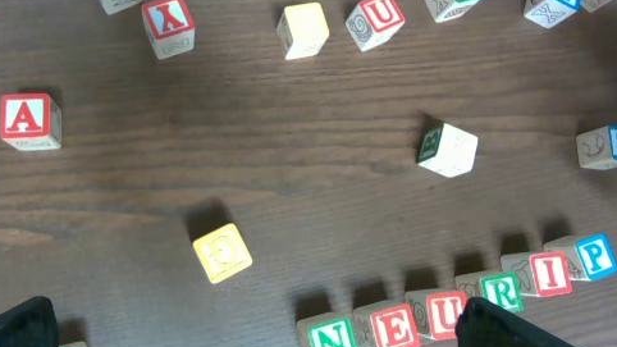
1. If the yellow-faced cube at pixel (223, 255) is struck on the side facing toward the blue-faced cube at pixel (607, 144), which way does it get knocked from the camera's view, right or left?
Left
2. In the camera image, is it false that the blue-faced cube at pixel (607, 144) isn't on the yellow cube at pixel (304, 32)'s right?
Yes
